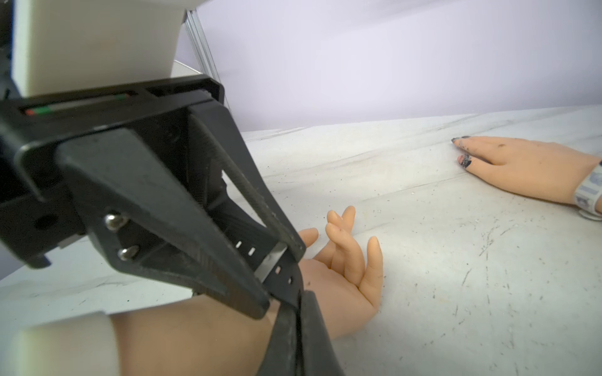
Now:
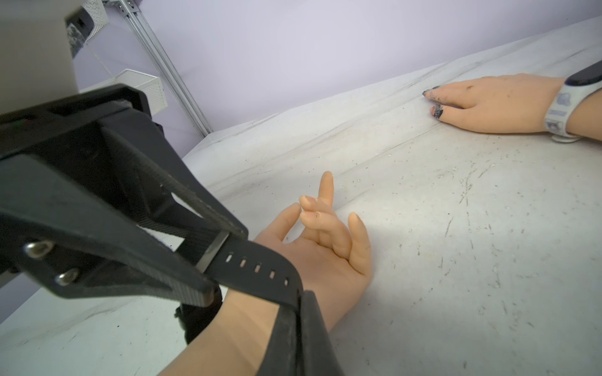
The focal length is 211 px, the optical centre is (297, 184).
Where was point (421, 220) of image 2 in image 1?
[439, 264]
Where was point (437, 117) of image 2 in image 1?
[464, 167]
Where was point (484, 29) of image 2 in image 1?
[519, 90]
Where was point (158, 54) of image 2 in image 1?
[203, 51]
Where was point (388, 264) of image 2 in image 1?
[402, 300]
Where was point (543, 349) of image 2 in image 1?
out of view
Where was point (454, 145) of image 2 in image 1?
[479, 198]
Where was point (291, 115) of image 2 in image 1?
[317, 132]
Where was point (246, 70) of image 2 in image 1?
[282, 82]
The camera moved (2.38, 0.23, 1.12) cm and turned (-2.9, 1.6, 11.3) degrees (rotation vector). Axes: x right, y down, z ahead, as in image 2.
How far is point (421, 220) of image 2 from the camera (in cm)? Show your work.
In image 1: (439, 264)
Lens distortion: small
Without the rotation = (439, 264) rotated by (2.9, -1.6, -11.3) degrees = (440, 223)
Parallax in x = 440 - 421 = 19 px
Pixels from centre = 440 - 297 = 143 px
Depth = (focal length * move right - pixels from centre * move ahead) / parallax = (211 * 2.38 - 143 * 1.12) / 19 = (502.18 - 160.16) / 19 = 342.02 / 19 = 18.0 cm
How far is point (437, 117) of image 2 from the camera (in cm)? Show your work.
In image 1: (464, 167)
Lens distortion: small
Without the rotation = (464, 167) rotated by (2.9, -1.6, -11.3) degrees = (449, 125)
Parallax in x = 449 - 437 = 12 px
Pixels from centre = 449 - 297 = 152 px
Depth = (focal length * move right - pixels from centre * move ahead) / parallax = (211 * 2.38 - 152 * 1.12) / 12 = (502.18 - 170.24) / 12 = 331.94 / 12 = 27.7 cm
